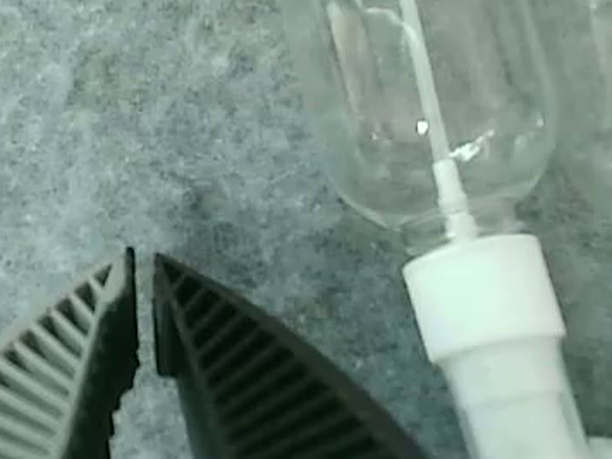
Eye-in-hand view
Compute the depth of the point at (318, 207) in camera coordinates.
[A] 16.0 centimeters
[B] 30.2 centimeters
A
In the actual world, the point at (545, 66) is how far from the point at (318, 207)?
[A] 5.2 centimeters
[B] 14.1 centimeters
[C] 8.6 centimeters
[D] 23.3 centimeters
A
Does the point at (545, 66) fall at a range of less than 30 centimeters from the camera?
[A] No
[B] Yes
B
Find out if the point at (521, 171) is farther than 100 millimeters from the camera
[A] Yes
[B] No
A
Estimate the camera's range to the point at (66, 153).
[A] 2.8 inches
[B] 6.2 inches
B
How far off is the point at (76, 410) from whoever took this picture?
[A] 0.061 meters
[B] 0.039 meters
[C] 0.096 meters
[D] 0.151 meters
C
